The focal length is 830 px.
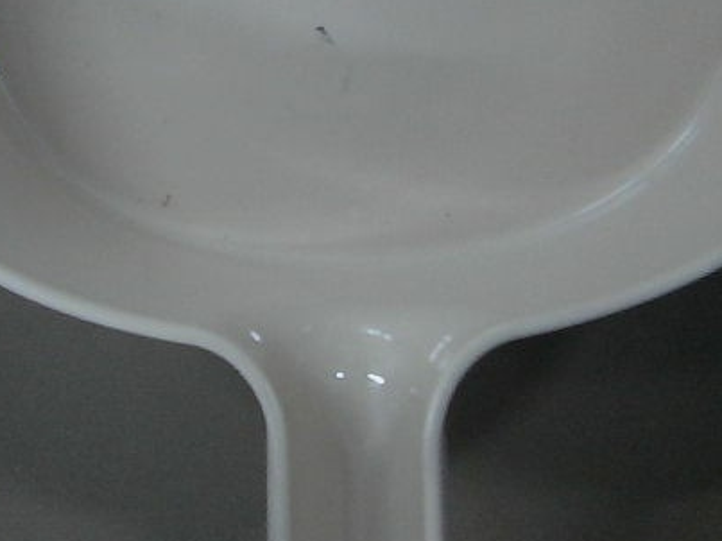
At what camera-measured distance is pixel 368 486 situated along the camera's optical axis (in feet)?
0.50

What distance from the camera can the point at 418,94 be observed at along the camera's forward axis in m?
0.20

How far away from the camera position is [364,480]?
15.4 centimetres

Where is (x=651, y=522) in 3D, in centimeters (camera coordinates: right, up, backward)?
(7.9, -6.8, -23.9)

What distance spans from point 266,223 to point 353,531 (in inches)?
3.02

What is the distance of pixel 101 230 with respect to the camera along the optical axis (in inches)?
7.49

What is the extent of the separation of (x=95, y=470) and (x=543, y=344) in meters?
0.13

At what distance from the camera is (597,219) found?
0.19 metres

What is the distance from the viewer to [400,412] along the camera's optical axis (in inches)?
6.09

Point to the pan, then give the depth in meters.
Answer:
(348, 49), 0.200 meters

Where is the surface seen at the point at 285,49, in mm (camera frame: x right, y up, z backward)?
(-18, 54, -201)

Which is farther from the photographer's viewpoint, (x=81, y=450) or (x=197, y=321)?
(x=81, y=450)

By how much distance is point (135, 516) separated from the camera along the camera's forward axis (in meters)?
0.24

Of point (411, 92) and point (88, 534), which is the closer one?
point (411, 92)

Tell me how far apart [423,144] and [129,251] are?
0.07 metres

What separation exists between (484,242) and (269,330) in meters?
0.06

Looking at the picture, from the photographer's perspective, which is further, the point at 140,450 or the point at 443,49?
the point at 140,450

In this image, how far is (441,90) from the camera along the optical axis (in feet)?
0.66
